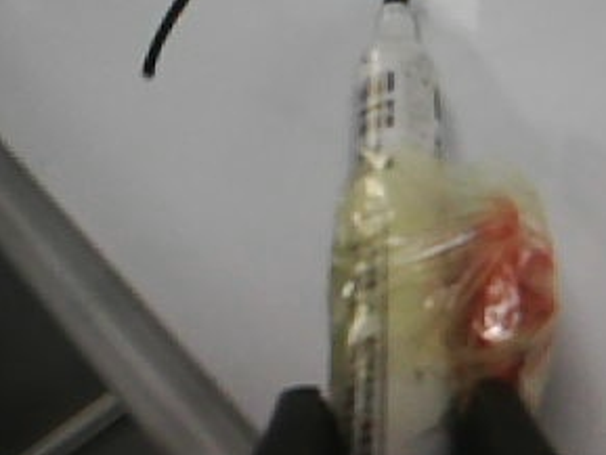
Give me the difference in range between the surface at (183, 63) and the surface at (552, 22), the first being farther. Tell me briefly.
Around 5.6 cm, I think.
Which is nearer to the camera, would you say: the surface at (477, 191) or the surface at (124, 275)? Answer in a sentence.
The surface at (477, 191) is closest.
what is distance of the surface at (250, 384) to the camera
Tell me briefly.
Estimated at 20.8 cm.
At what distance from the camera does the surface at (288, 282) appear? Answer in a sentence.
The depth is 20.3 cm.
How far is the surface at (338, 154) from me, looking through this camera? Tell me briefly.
19.5 cm from the camera.
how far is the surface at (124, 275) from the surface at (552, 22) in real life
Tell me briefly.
About 11.2 cm.
